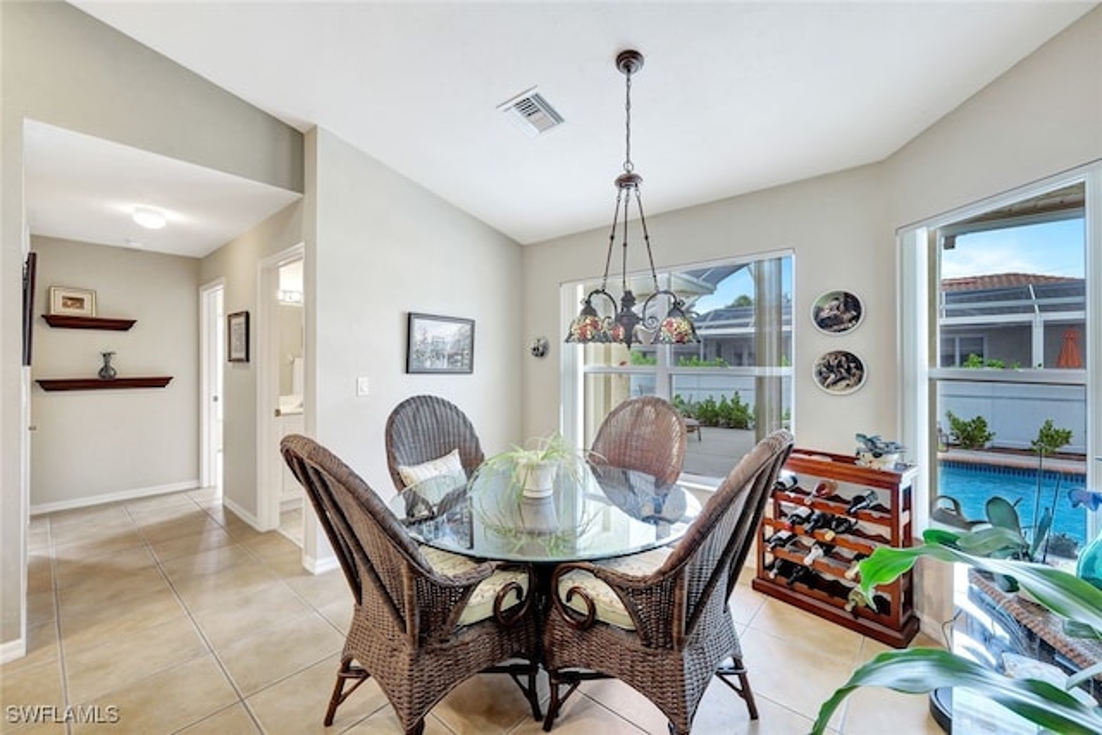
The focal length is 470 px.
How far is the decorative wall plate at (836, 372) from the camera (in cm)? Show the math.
Edges: (813, 373), (866, 373)
Physical span ≈ 30.4 cm
Apparent span = 866 - 813 = 53 px
Distance from the camera = focal length × physical span / apparent span = 470 × 30.4 / 53 = 269.6 cm
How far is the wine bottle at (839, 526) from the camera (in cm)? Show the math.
Edges: (823, 529), (854, 528)
Physical span ≈ 16.1 cm
Apparent span = √((854 - 823)² + (529 - 528)²) = 31 px
Distance from the camera = focal length × physical span / apparent span = 470 × 16.1 / 31 = 244.1 cm
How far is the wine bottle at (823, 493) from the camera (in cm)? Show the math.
Edges: (805, 497), (838, 486)
Physical span ≈ 18.6 cm
Apparent span = √((838 - 805)² + (497 - 486)²) = 35 px
Distance from the camera = focal length × physical span / apparent span = 470 × 18.6 / 35 = 249.8 cm
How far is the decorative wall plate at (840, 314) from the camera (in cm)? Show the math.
Edges: (811, 312), (864, 312)
Physical span ≈ 29.8 cm
Apparent span = 864 - 811 = 53 px
Distance from the camera = focal length × physical span / apparent span = 470 × 29.8 / 53 = 264.3 cm
